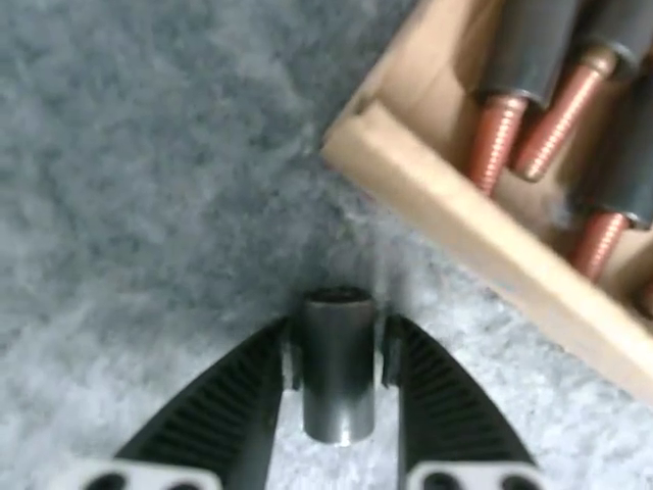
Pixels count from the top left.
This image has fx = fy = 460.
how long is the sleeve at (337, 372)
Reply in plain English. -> At full length, the sleeve at (337, 372) measures close to 3.5 cm.
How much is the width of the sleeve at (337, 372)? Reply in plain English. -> The width of the sleeve at (337, 372) is 1.7 cm.
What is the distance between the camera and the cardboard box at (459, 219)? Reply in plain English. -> Looking through the camera, the cardboard box at (459, 219) is about 6.4 cm away.
